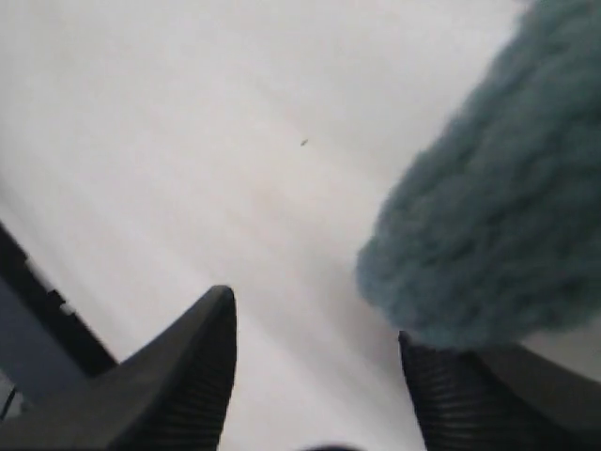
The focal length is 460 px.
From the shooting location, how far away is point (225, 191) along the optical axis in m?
0.198

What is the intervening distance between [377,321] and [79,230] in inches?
7.77

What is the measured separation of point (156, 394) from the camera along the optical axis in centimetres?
6.8

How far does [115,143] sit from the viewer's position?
0.242 m

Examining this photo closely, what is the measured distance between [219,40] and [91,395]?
15.3cm

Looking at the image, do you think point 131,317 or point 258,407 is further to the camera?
point 131,317

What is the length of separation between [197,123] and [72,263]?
5.73 inches

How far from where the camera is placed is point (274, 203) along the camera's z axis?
182 millimetres

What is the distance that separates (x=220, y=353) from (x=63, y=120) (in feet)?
0.729

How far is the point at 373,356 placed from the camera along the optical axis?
164 millimetres

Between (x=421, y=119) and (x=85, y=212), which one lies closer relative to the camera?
(x=421, y=119)

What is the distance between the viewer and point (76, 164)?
0.268m

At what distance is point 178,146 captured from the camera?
0.697 feet

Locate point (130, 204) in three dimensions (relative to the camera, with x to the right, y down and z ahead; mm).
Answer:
(-87, -2, 241)

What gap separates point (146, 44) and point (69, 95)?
0.075 meters

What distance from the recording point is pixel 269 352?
194mm

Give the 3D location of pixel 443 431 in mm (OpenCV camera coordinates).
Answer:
(28, 43, 90)

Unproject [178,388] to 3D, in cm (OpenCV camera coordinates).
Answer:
(-1.9, 2.9, 7.4)

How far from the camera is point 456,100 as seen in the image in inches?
5.35

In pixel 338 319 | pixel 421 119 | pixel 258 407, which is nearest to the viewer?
pixel 421 119

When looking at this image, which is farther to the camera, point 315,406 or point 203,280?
point 203,280

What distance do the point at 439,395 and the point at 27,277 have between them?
30.9 cm

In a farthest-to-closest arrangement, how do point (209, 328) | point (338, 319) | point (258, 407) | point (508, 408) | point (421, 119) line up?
point (258, 407), point (338, 319), point (421, 119), point (209, 328), point (508, 408)
